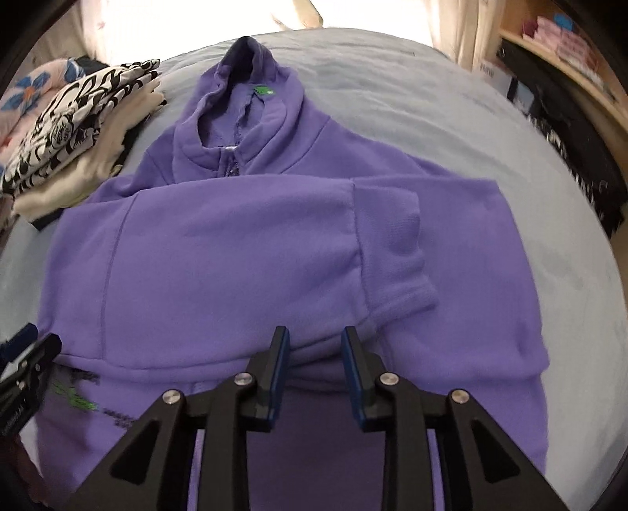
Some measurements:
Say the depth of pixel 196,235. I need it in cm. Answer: 15.6 cm
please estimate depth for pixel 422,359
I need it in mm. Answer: 125 mm
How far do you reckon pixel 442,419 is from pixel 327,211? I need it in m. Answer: 0.140 m
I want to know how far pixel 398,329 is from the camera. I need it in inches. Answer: 5.3 in
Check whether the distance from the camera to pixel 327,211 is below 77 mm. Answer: no
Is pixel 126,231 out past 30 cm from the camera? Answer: no
